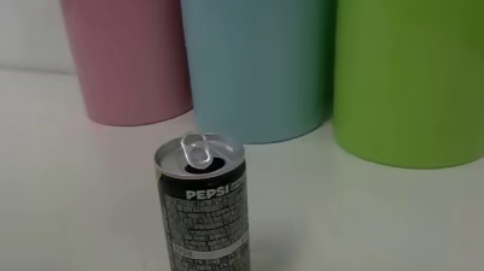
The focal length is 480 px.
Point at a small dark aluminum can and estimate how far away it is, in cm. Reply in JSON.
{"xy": [204, 222], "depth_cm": 26.4}
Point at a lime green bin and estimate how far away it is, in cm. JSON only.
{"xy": [412, 21], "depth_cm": 36.7}
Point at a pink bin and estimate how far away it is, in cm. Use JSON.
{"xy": [120, 17], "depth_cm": 50.9}
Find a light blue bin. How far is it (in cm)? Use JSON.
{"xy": [255, 16], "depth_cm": 43.3}
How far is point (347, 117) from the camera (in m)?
0.456
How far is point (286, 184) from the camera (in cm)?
43.4
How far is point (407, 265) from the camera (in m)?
0.325
